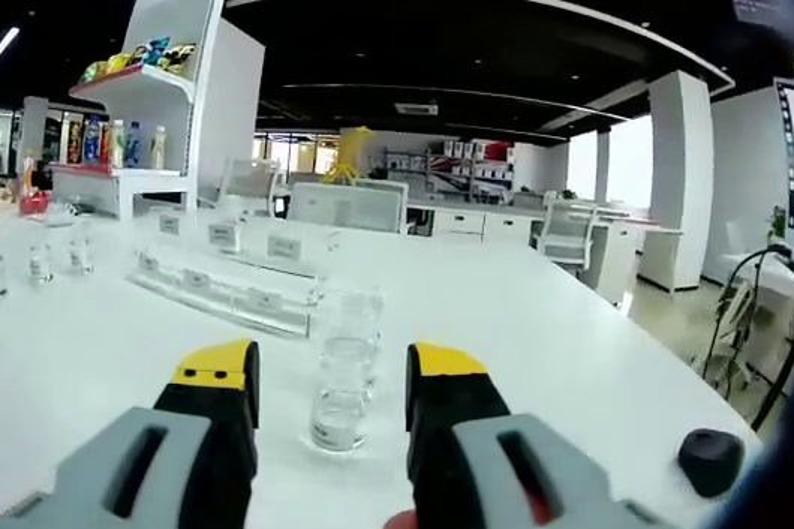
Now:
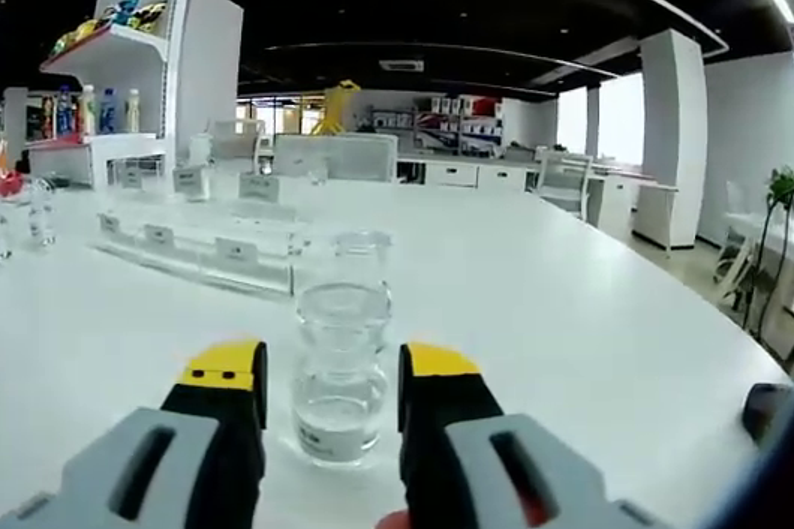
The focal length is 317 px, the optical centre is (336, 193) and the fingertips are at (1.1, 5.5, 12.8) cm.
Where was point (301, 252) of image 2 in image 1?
[317, 304]
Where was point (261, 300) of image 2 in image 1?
[283, 339]
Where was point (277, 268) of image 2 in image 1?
[298, 314]
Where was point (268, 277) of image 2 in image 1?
[290, 321]
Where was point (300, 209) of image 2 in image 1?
[316, 266]
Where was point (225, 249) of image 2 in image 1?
[256, 298]
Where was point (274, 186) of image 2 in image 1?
[297, 249]
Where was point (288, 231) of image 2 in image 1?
[308, 286]
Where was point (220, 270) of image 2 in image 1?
[249, 312]
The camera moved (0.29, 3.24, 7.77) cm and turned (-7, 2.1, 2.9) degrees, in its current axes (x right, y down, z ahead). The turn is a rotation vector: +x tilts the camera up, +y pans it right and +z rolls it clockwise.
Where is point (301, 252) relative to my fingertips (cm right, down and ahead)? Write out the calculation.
In image 1: (317, 304)
Lens distortion: too large to triangulate
Estimated depth ≈ 31.4 cm
Right of the camera ≈ -3.5 cm
Down from the camera ≈ 6.0 cm
From the fingertips = (right, down, depth) − fingertips = (-3.5, 6.0, 31.4) − (1.1, 5.5, 12.8) = (-4.6, 0.5, 18.6) cm
Would closing now pinch that exact spot? no
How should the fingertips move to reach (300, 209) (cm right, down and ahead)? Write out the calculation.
In image 1: (316, 266)
Lens distortion: too large to triangulate
Estimated depth ≈ 34.4 cm
Right of the camera = (x − centre x) × depth / focal length = (300 − 336) × 34.4 / 317 = -3.9 cm
Down from the camera = (y − centre y) × depth / focal length = (209 − 193) × 34.4 / 317 = 1.7 cm
From the fingertips = (right, down, depth) − fingertips = (-3.9, 1.7, 34.4) − (1.1, 5.5, 12.8) = (-5.0, -3.8, 21.6) cm
Would closing now pinch that exact spot? no
